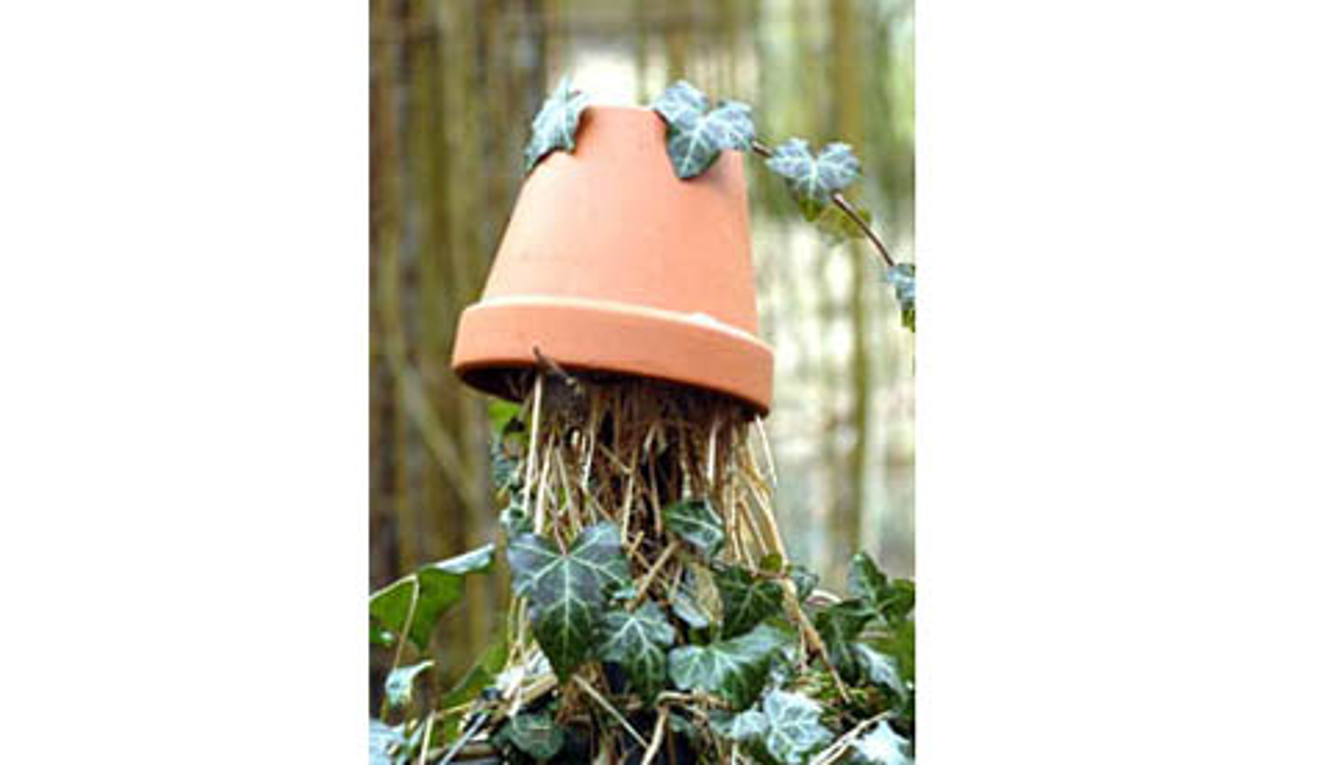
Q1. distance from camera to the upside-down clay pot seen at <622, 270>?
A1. 1.089 meters

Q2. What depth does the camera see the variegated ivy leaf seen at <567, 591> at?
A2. 1.015 meters

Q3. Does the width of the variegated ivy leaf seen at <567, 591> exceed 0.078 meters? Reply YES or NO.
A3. NO

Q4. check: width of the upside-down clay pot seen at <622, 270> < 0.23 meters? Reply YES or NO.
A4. YES

